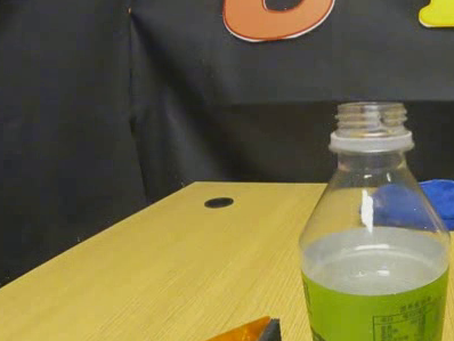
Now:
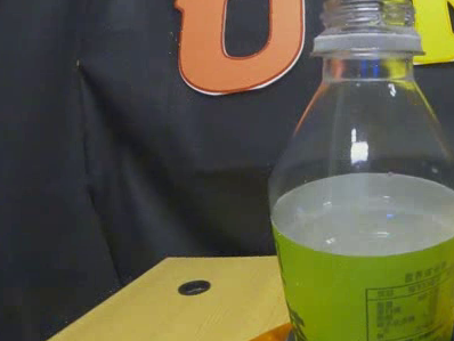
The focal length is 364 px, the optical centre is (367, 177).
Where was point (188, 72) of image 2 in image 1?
[231, 21]
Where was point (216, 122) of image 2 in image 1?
[252, 64]
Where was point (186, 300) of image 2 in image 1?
[208, 213]
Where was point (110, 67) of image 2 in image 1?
[158, 15]
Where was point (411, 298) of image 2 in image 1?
moved
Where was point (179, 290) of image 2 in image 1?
[204, 204]
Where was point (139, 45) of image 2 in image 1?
out of view
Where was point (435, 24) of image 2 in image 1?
out of view
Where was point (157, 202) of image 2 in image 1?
[193, 133]
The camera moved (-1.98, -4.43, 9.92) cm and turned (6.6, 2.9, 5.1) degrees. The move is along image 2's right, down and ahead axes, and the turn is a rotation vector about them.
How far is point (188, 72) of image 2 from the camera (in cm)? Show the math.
In image 1: (231, 21)
Lens distortion: too large to triangulate
Depth by eye ≈ 60.1 cm
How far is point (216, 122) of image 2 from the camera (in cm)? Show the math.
In image 1: (252, 64)
Lens distortion: too large to triangulate
Depth by eye ≈ 60.1 cm
